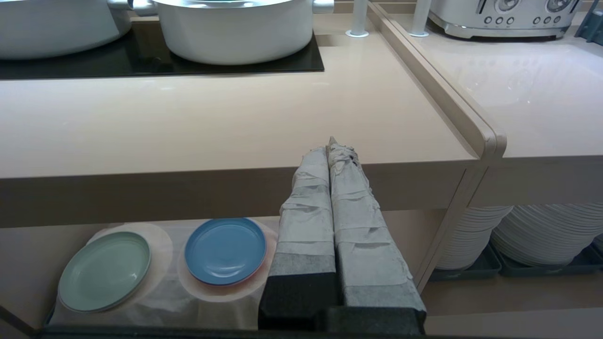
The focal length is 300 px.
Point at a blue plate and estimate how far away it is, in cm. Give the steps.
Pixel: (224, 251)
Endpoints: (184, 251), (265, 251)
Size in pixels = 265 − 184 = 81 px
True size ≈ 19.1 cm
Distance = focal length × true size / size in pixels = 300 × 19.1 / 81 = 70.7 cm
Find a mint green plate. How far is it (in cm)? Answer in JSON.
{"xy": [107, 267], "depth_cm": 70.4}
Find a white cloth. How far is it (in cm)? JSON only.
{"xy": [175, 302], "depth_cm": 66.3}
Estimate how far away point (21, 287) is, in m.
0.605
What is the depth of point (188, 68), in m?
0.567
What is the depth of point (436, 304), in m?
0.746
